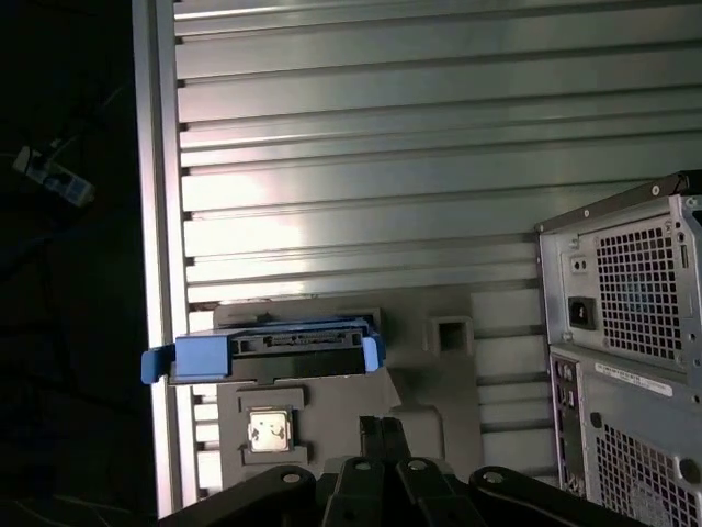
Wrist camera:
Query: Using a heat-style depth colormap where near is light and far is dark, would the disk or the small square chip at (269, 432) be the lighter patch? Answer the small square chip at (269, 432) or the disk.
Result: the disk
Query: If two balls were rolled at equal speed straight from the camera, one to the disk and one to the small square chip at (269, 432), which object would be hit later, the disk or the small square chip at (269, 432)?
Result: the small square chip
